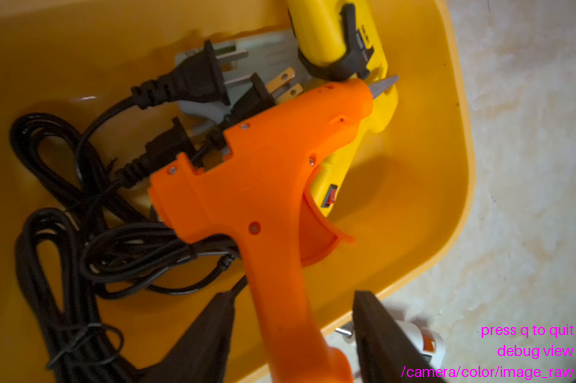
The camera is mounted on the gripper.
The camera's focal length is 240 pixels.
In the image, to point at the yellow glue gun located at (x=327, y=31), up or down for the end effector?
Up.
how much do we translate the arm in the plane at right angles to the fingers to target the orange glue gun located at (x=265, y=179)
Left 0.010 m / up 0.043 m.
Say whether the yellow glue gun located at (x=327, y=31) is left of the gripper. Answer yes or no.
No.
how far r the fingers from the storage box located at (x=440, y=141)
Approx. 0.132 m.
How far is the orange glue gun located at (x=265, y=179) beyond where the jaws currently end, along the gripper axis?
Approx. 0.019 m.
